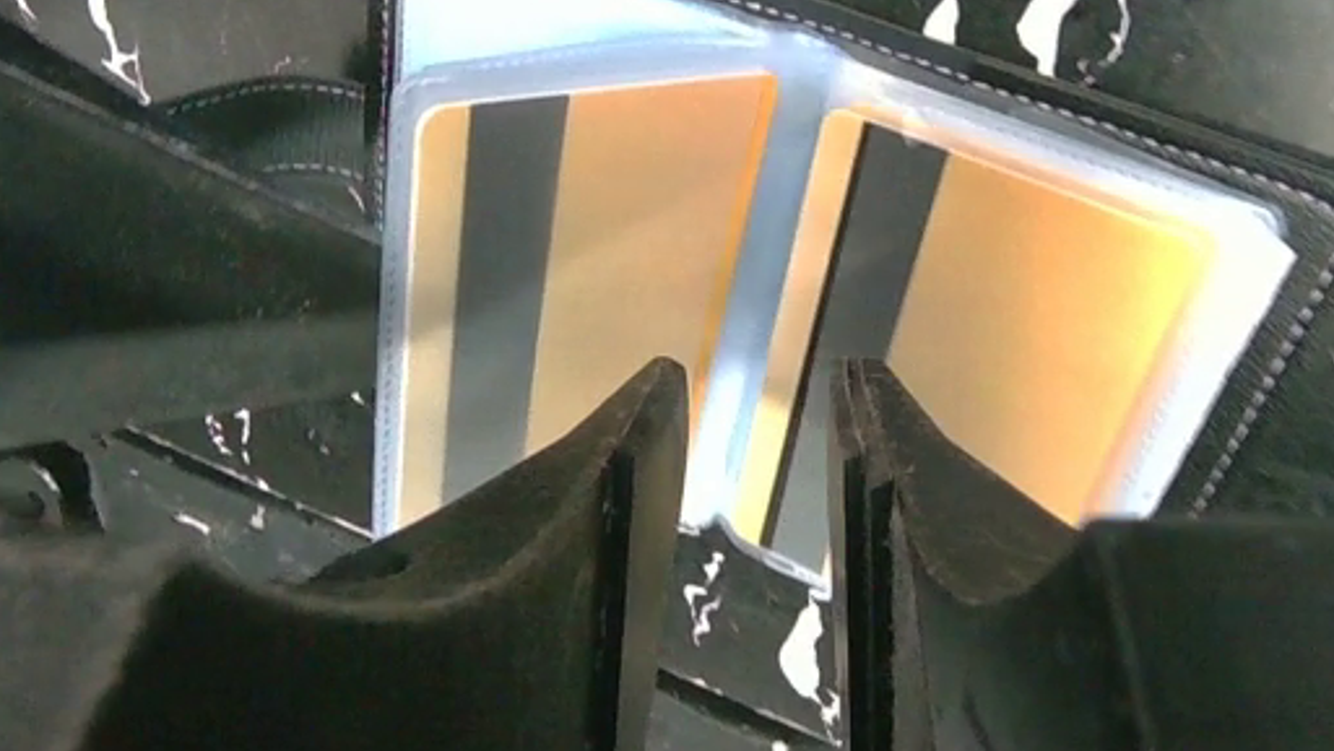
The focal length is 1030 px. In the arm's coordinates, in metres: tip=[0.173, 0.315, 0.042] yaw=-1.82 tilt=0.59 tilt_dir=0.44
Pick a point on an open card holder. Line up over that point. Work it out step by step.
Open card holder: pixel (771, 185)
Where the gripper would land: (795, 329)
Offset right in the image ~ -0.004 m
Offset up in the image ~ 0.024 m
Image right, in the arm's axes = (cos(yaw), sin(yaw)) = (cos(-1.82), sin(-1.82)) = (-0.247, -0.969)
Image up, in the arm's axes = (-sin(yaw), cos(yaw)) = (0.969, -0.247)
Move = offset right * image right + offset up * image up = -0.004 * (-0.247, -0.969) + 0.024 * (0.969, -0.247) = (0.024, -0.002) m
Goal = tip + move = (0.173, 0.315) + (0.024, -0.002) = (0.197, 0.313) m
Distance to move = sqrt(0.024**2 + (-0.002)**2) = 0.024 m
Lined up already (within 0.02 m)? 0.024 >= 0.02, so no
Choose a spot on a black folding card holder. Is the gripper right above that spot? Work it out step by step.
Black folding card holder: pixel (1330, 250)
Where the gripper would land: (795, 329)
Offset right in the image ~ 0.074 m
Offset up in the image ~ 0.022 m
Image right, in the arm's axes = (cos(yaw), sin(yaw)) = (cos(-1.82), sin(-1.82)) = (-0.247, -0.969)
Image up, in the arm's axes = (-sin(yaw), cos(yaw)) = (0.969, -0.247)
Move = offset right * image right + offset up * image up = 0.074 * (-0.247, -0.969) + 0.022 * (0.969, -0.247) = (0.003, -0.077) m
Goal = tip + move = (0.173, 0.315) + (0.003, -0.077) = (0.176, 0.238) m
Distance to move = sqrt(0.003**2 + (-0.077)**2) = 0.077 m
Lined up (within 0.02 m)? 0.077 >= 0.02, so no
